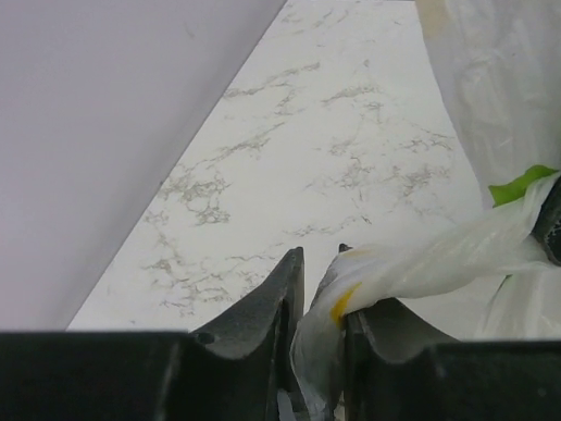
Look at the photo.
The off-center distance of the plastic bag at (537, 28) from the gripper centerline is 3.6cm to the right.
